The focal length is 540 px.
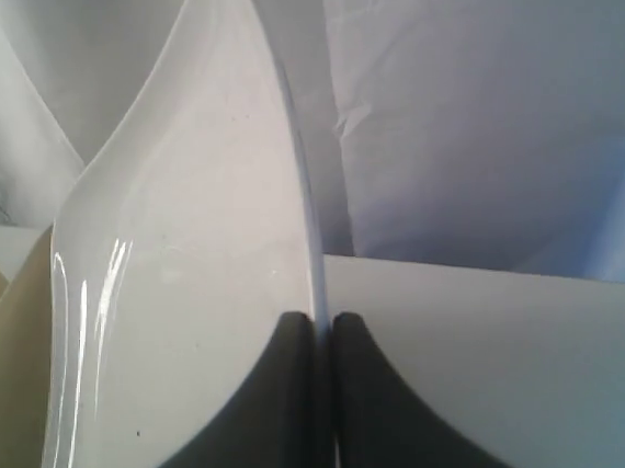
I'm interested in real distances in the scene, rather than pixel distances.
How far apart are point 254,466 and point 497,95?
0.36 m

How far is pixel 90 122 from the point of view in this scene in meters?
0.47

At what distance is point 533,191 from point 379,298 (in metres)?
0.15

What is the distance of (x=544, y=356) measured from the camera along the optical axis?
0.41 metres

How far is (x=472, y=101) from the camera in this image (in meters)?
0.38

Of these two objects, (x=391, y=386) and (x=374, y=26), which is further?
(x=374, y=26)

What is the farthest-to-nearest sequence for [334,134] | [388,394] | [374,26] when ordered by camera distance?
[334,134], [374,26], [388,394]

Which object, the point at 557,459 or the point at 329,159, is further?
the point at 329,159

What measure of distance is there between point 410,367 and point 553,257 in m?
0.17

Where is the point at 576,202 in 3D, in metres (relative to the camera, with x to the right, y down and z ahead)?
(0.214, -0.026, 0.442)

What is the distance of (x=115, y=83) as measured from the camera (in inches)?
16.92

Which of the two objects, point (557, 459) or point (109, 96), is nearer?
point (557, 459)

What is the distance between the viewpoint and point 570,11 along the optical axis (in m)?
0.33

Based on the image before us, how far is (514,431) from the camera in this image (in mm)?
382

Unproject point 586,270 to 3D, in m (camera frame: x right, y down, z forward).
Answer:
(0.230, 0.030, 0.460)

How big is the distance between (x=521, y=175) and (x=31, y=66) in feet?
1.31

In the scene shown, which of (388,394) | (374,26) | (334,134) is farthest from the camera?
(334,134)

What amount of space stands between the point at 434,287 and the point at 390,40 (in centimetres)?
20.5

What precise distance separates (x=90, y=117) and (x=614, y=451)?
1.552 feet

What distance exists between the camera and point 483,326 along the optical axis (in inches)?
16.94

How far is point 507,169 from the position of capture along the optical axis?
426mm

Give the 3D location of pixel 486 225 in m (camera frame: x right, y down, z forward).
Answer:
(0.154, -0.008, 0.480)

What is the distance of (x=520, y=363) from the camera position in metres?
0.41
